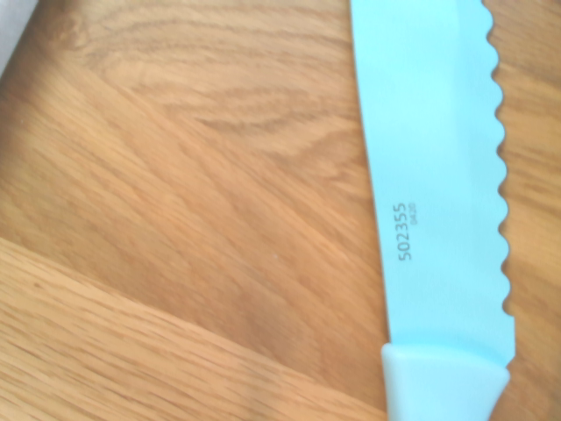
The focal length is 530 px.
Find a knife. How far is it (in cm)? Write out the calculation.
Location: (439, 175)
Edges: (376, 214), (505, 202)
Apparent size = √((505 - 376)² + (214 - 202)²) = 130 px
Actual size ≈ 3.4 cm
Depth = focal length × actual size / apparent size = 530 × 3.4 / 130 = 13.9 cm
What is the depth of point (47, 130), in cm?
13.9
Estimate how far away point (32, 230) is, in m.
0.140
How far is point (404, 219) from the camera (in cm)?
13.8
